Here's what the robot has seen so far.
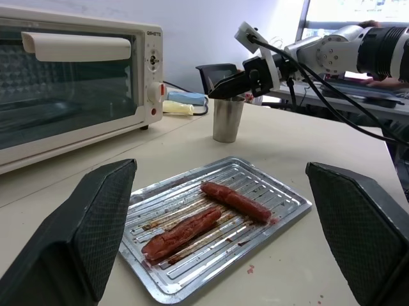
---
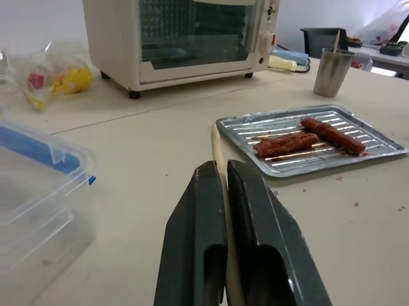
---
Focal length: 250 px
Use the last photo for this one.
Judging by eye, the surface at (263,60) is 550 mm from the camera.
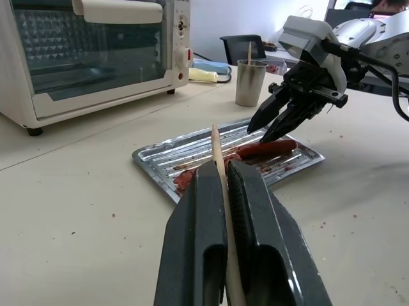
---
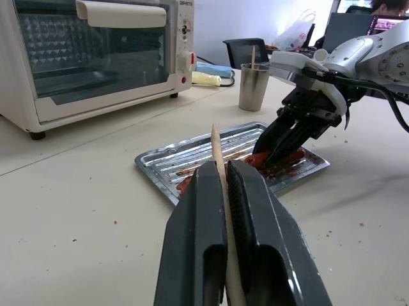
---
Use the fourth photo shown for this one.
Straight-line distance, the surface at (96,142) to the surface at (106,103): 75 mm.
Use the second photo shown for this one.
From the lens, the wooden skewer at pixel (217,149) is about 123 mm away.
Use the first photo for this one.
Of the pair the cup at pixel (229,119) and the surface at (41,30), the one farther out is the cup at pixel (229,119).
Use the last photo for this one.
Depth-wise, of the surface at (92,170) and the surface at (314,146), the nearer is the surface at (92,170).
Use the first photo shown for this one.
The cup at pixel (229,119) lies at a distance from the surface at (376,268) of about 430 mm.
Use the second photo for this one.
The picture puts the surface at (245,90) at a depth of 502 mm.
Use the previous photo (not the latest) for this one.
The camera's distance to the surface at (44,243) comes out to 196 mm.
